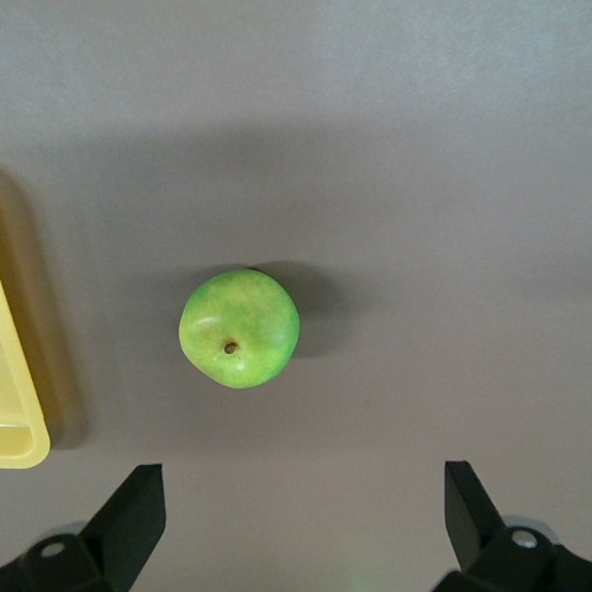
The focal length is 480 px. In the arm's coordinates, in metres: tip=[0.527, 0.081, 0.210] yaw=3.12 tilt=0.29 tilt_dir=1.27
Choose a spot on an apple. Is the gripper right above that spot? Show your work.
Apple: at (239, 328)
Going straight down, the gripper lands at: (340, 269)
Gap right in the image ≈ -0.061 m
Gap up in the image ≈ -0.017 m
Image right, in the arm's axes = (cos(yaw), sin(yaw)) = (cos(3.12), sin(3.12)) = (-1.000, 0.022)
Image up, in the arm's axes = (-sin(yaw), cos(yaw)) = (-0.022, -1.000)
Move = gap right × image right + gap up × image up = -0.061 × (-1.000, 0.022) + (-0.017) × (-0.022, -1.000) = (0.061, 0.016) m
Goal = tip + move = (0.527, 0.081) + (0.061, 0.016) = (0.588, 0.097) m
Distance to move = √(0.061² + 0.016²) = 0.063 m
Lined up (within 0.02 m)? 0.063 ≥ 0.02, so no
